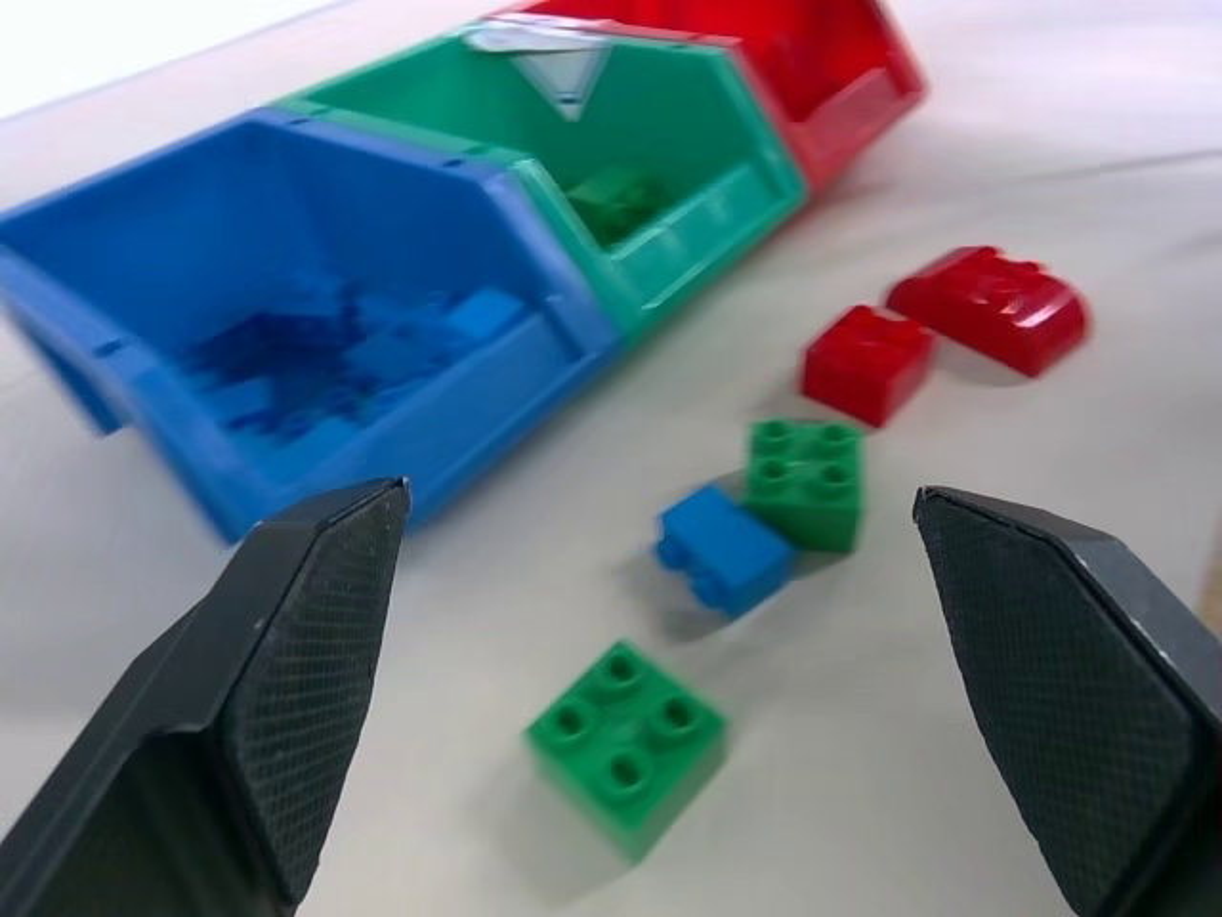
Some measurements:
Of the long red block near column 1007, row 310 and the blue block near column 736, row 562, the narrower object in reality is the blue block.
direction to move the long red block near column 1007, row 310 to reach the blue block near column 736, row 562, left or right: left
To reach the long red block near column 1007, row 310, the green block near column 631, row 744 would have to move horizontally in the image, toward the right.
